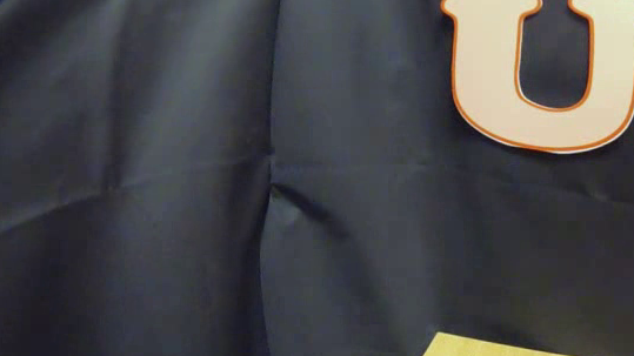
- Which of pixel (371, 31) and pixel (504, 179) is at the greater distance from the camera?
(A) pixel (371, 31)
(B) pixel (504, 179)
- (A) pixel (371, 31)
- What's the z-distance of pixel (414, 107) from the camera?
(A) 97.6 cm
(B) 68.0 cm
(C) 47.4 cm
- (C) 47.4 cm
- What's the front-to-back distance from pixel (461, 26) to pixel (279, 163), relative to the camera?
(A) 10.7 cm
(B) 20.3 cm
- (B) 20.3 cm
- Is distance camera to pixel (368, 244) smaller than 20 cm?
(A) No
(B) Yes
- (A) No
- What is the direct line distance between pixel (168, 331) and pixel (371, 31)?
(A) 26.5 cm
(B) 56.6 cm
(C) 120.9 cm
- (B) 56.6 cm
